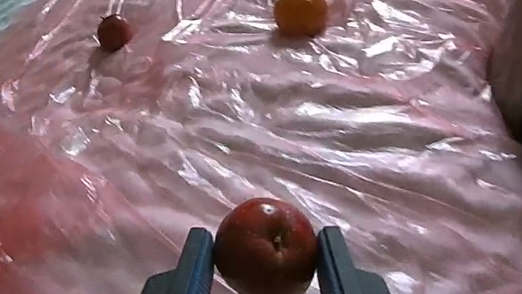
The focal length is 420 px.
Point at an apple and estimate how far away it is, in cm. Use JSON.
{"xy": [265, 252], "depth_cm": 10.8}
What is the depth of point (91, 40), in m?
0.376
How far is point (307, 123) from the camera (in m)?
0.252
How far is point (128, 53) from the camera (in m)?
0.354
